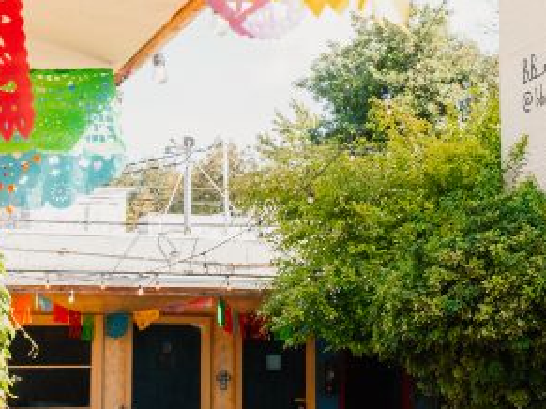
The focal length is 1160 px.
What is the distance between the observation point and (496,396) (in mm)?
10164

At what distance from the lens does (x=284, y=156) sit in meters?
14.5

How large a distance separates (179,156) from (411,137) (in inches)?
425

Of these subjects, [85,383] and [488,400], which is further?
[85,383]

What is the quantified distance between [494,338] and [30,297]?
7130mm

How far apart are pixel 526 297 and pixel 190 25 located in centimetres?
478

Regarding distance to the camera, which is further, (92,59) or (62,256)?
(62,256)

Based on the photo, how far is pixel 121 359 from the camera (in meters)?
17.1

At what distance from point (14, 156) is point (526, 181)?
6462 mm

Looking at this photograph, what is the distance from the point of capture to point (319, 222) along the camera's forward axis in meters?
13.5

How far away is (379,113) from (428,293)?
18.3ft

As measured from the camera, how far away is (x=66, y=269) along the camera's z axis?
16.1 meters

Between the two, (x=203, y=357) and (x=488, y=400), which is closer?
(x=488, y=400)

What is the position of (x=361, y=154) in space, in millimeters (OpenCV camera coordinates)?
(1192, -671, 15697)

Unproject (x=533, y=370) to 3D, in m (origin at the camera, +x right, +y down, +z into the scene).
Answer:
(2.25, 1.44, 9.85)

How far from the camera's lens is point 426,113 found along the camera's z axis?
2472 cm

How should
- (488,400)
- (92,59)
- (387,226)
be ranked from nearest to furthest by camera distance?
1. (92,59)
2. (488,400)
3. (387,226)

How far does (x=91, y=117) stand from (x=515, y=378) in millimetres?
5060

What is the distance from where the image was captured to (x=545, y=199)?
10480mm

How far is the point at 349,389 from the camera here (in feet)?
59.5

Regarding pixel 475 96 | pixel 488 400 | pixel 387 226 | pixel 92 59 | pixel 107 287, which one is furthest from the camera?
pixel 475 96

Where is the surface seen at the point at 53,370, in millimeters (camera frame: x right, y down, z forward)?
(-3041, 2336, 16898)

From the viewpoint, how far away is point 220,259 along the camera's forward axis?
18.3m
